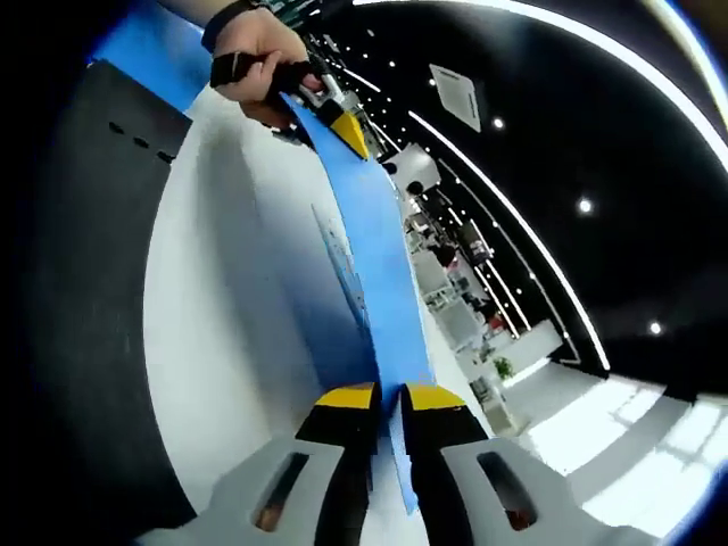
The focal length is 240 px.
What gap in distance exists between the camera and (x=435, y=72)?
2.532 m

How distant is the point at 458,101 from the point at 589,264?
3041mm

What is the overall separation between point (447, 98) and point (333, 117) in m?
3.805

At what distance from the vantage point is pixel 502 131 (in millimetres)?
2728

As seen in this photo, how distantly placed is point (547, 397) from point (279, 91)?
5.575m

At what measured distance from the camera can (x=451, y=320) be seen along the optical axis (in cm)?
242.9

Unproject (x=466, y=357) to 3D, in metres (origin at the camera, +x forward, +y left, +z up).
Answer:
(2.705, -0.946, -0.985)

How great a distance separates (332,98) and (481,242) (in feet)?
10.307

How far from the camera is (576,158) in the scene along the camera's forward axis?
1.823 meters

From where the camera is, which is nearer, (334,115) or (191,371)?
(191,371)

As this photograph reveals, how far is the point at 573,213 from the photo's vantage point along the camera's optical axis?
243.2cm

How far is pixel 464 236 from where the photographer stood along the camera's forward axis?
3055 millimetres

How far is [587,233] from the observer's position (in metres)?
2.358

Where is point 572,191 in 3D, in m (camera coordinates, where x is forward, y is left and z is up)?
(2.219, -2.289, 1.060)

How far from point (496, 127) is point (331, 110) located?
3639 millimetres

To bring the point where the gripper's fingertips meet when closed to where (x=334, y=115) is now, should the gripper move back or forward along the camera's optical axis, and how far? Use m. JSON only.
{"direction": "forward", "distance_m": 0.108}

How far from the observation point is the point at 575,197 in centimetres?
223.7

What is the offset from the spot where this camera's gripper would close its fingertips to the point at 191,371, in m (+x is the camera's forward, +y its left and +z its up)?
(-0.053, 0.101, 0.012)

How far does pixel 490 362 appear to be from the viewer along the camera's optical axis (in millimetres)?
2888

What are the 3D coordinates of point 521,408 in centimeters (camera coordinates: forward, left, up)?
(398.7, -281.4, -281.1)

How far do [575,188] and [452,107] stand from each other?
219.6 centimetres
